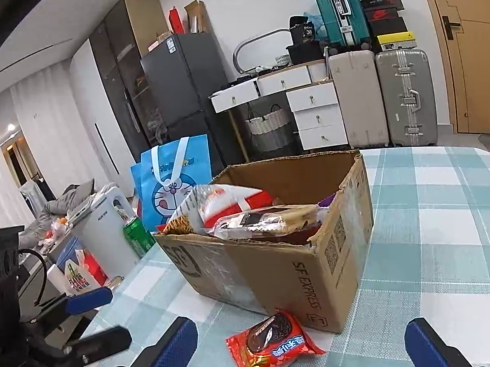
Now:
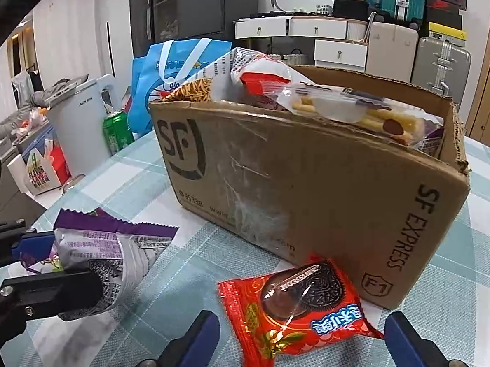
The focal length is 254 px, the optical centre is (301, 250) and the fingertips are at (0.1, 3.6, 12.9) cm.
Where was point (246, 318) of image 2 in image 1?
[242, 357]
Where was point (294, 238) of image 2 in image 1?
[262, 302]
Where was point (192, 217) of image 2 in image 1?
[207, 299]
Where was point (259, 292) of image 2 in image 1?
[245, 340]
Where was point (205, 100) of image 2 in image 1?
[187, 228]
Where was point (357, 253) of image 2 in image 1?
[296, 303]
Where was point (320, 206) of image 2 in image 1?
[262, 283]
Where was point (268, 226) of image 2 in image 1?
[247, 298]
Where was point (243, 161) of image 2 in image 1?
[216, 266]
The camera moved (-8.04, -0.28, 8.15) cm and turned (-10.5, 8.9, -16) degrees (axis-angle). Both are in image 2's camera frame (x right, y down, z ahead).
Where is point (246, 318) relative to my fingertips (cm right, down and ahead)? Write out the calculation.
In image 1: (242, 357)
Lens distortion: too large to triangulate
Depth ≈ 14.4 cm
Right of the camera ≈ -3.2 cm
Down from the camera ≈ 4.1 cm
From the fingertips = (right, down, depth) − fingertips = (-3.2, 4.1, 14.4) − (0.1, 3.6, 12.9) = (-3.3, 0.5, 1.5) cm
Between the fingers? maybe
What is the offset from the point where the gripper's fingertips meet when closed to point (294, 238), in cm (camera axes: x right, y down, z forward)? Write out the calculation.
In image 1: (262, 302)
Lens distortion: small
Without the rotation = (262, 302) rotated by (10.5, -8.9, 16) degrees = (215, 238)
Parallax in x = 215 − 294 = -79 px
Pixels from centre = 215 − 301 = -86 px
Depth = (focal length × move right − pixels from centre × move ahead) ÷ parallax = (254 × (-8.04) − (-86) × 8.15) ÷ (-79) = (-2042.16 − (-700.9)) ÷ (-79) = -1341.26 ÷ (-79) = 17.0 cm
Right of the camera = (x − centre x) × depth ÷ focal length = (294 − 301) × 17.0 ÷ 254 = -0.5 cm
Down from the camera = (y − centre y) × depth ÷ focal length = (238 − 250) × 17.0 ÷ 254 = -0.8 cm
From the fingertips = (right, down, depth) − fingertips = (-0.5, -0.8, 17.0) − (0.1, 3.6, 12.9) = (-0.6, -4.4, 4.1) cm
Between the fingers? no
